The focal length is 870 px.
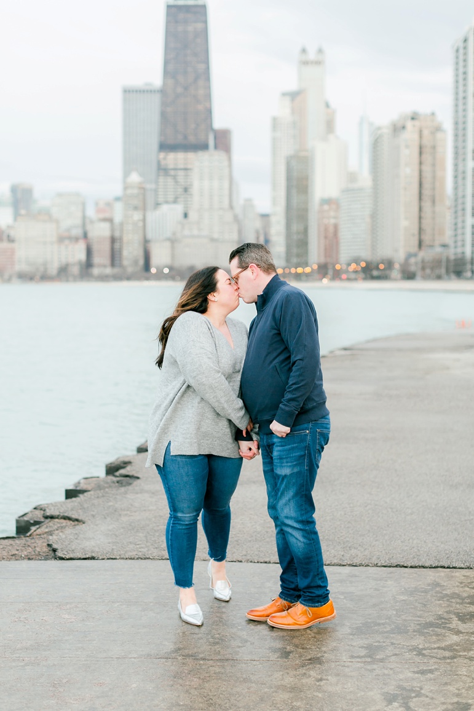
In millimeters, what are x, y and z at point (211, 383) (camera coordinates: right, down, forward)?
(-124, 136, 4266)

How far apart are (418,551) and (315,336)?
81.5 inches

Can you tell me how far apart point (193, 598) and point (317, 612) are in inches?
24.7

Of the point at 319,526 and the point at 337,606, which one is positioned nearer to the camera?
the point at 337,606

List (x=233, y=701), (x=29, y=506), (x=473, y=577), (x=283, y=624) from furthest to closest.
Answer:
(x=29, y=506)
(x=473, y=577)
(x=283, y=624)
(x=233, y=701)

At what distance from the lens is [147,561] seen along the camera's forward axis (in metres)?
5.50

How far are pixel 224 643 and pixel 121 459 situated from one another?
611cm

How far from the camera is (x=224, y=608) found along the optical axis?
461 centimetres

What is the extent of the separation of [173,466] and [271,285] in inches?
40.9

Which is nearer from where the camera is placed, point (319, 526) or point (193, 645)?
point (193, 645)

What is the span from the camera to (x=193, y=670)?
12.3 ft

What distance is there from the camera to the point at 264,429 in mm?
4410

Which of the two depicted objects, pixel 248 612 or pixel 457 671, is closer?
pixel 457 671

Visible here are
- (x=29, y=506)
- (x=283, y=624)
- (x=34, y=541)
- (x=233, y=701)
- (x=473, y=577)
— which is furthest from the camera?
(x=29, y=506)

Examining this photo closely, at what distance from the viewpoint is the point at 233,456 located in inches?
177

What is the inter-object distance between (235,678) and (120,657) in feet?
1.85

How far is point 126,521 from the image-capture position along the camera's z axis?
655 cm

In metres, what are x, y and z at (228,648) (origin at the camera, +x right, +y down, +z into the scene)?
(-0.04, 1.36, 4.04)

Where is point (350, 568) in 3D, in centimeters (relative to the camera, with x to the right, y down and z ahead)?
(69, 130, 532)

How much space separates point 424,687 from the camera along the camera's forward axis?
11.7 ft

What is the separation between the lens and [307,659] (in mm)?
3896

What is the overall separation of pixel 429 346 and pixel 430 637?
22.4 meters

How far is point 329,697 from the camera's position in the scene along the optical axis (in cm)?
349
